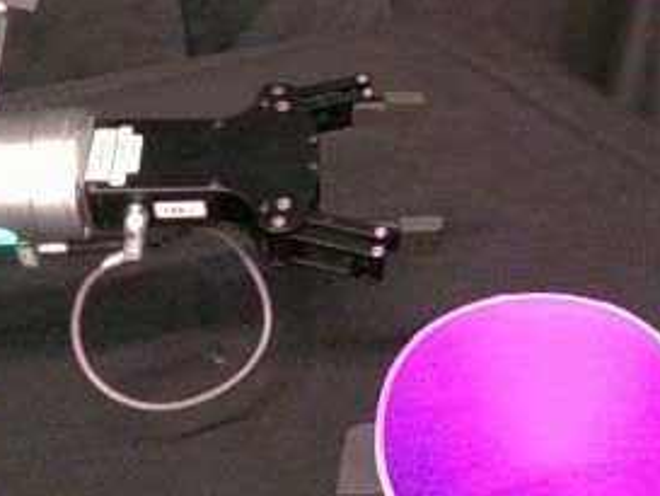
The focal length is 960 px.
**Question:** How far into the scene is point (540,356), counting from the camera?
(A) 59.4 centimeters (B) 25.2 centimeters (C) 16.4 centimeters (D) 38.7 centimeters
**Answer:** (C)

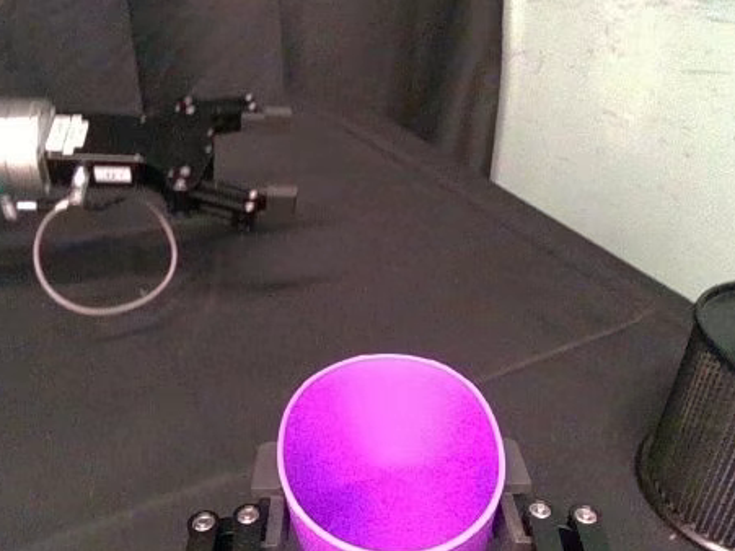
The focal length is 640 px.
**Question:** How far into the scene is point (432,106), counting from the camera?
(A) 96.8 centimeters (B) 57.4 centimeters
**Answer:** (A)

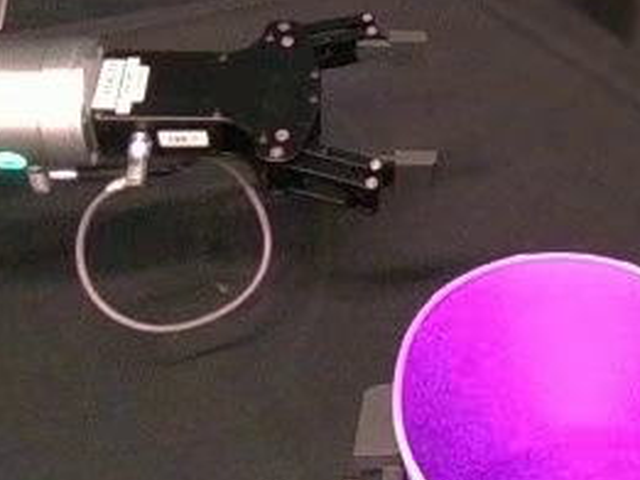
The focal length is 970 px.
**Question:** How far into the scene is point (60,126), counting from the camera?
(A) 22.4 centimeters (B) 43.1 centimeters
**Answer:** (B)

